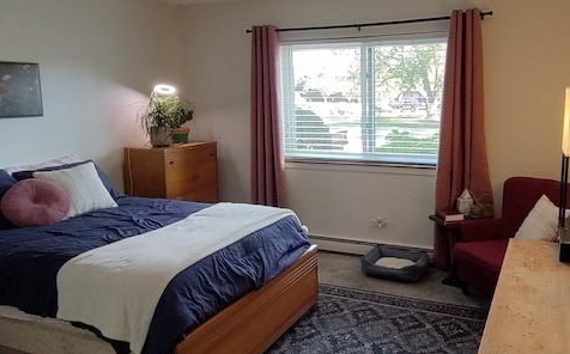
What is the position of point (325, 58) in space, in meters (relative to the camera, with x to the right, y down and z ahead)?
(0.37, -1.10, 4.49)

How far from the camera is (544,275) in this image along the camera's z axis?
208 centimetres

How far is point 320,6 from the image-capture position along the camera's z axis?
4.35 metres

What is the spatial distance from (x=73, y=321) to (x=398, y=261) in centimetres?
260

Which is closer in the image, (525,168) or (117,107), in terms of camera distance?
(525,168)

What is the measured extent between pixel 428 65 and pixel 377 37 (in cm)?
49

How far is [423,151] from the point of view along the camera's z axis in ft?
13.7

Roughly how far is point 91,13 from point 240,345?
307 centimetres

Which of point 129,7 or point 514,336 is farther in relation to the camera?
point 129,7

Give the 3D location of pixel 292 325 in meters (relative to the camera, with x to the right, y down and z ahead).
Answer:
(0.05, 0.96, 3.17)

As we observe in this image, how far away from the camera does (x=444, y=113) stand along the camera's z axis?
152 inches

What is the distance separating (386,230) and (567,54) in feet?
6.69

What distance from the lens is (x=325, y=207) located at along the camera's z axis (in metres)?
4.67

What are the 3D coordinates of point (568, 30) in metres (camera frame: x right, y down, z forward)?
(2.09, -1.08, 3.49)

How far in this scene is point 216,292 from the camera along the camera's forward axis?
243cm

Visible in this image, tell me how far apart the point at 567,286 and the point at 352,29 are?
9.58 ft

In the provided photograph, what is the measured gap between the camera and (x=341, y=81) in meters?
4.45

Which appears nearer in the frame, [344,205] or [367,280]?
[367,280]

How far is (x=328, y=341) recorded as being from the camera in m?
2.98

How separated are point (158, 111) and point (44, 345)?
2443 mm

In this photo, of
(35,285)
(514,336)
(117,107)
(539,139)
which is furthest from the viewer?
(117,107)

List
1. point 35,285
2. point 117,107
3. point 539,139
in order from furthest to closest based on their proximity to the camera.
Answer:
point 117,107
point 539,139
point 35,285

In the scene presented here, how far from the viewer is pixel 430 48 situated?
4018 millimetres
